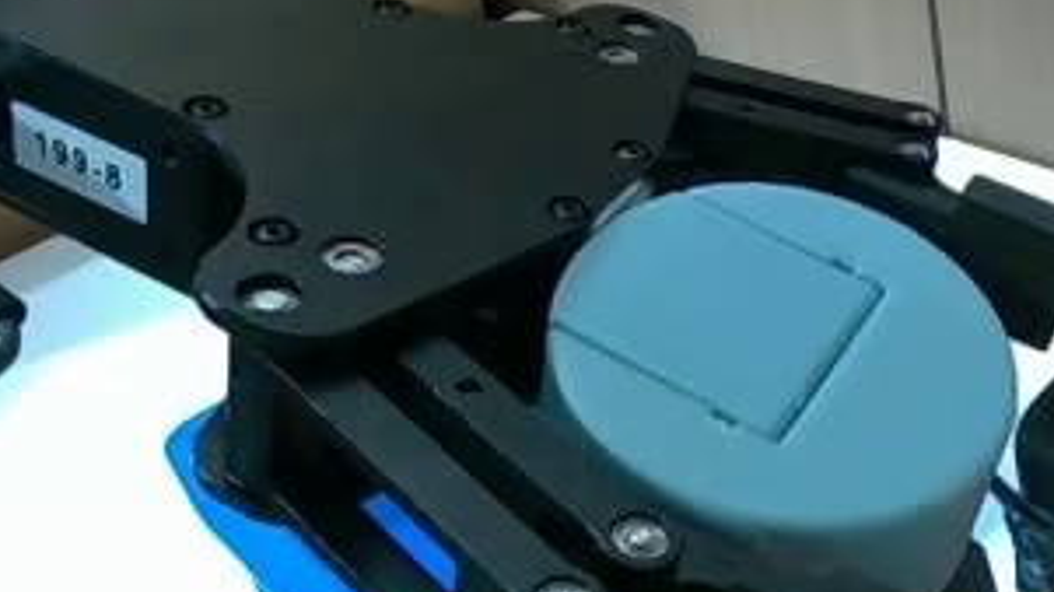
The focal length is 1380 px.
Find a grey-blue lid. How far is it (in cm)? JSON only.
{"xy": [775, 352], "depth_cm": 14.1}
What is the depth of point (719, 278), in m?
0.148
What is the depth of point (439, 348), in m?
0.135
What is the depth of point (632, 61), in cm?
18.6
